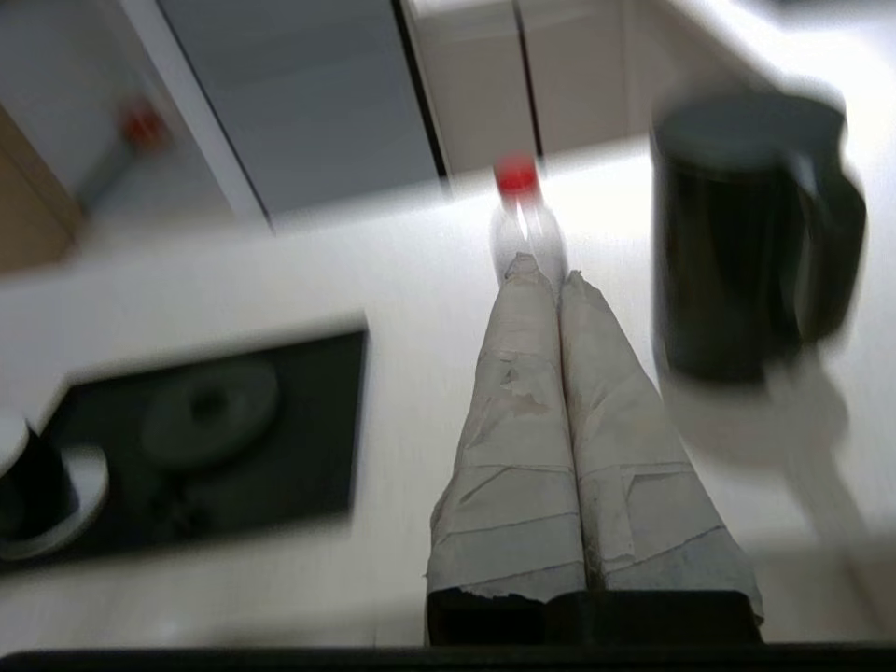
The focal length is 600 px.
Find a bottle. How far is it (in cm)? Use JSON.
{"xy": [526, 231], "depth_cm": 45.2}
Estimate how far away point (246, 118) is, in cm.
184.2
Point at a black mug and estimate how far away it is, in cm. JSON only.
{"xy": [759, 206], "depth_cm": 38.0}
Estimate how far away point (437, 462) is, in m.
0.518
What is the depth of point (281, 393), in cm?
60.4
